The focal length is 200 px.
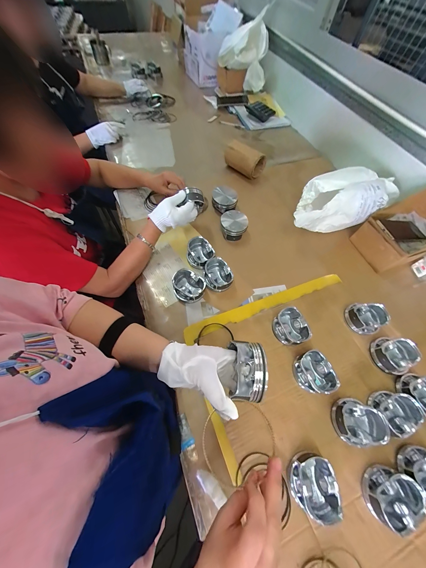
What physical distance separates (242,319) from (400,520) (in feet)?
1.43

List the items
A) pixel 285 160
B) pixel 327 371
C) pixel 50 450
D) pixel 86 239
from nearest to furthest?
pixel 50 450
pixel 327 371
pixel 86 239
pixel 285 160

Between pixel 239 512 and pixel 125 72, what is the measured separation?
167.5cm

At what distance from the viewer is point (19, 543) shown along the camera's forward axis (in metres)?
0.13

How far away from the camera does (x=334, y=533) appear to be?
0.36m

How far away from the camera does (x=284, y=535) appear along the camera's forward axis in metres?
0.35

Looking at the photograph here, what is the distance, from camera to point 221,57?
1010 millimetres

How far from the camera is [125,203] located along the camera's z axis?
668mm

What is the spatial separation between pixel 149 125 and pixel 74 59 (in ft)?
2.62

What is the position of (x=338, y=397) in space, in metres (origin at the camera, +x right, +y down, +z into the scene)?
(0.281, 0.254, 0.452)

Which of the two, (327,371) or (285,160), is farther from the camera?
(285,160)

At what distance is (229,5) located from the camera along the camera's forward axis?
1.07 m

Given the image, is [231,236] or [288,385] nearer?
[288,385]

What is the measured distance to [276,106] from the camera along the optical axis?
40.87 inches

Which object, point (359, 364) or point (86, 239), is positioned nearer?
point (359, 364)

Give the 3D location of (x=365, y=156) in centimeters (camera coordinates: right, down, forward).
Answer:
(59.3, -49.8, 78.5)

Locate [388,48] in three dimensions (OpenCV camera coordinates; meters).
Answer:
(1.267, -1.704, 1.455)

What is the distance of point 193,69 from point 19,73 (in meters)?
1.34

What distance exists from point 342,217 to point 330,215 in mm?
43

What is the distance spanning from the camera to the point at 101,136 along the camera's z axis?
30.83 inches

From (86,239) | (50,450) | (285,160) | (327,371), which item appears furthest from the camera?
(285,160)

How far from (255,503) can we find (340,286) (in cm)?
56.1

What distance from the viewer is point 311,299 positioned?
0.57 meters
